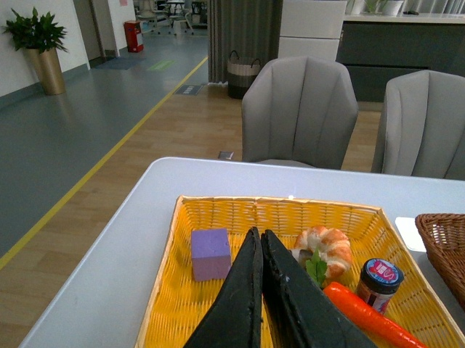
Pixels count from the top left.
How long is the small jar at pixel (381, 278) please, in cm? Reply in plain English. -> Judging from the image, the small jar at pixel (381, 278) is about 6.4 cm long.
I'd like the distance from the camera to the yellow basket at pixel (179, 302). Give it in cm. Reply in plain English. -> The estimated depth of the yellow basket at pixel (179, 302) from the camera is 43.0 cm.
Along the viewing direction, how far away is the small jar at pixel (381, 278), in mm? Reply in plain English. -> The estimated depth of the small jar at pixel (381, 278) from the camera is 378 mm.
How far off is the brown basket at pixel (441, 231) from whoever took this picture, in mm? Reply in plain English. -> The distance between the lens and the brown basket at pixel (441, 231) is 522 mm.
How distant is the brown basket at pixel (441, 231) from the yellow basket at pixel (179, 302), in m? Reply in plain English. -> In the real scene, the yellow basket at pixel (179, 302) and the brown basket at pixel (441, 231) are separated by 0.476 m, point to point.
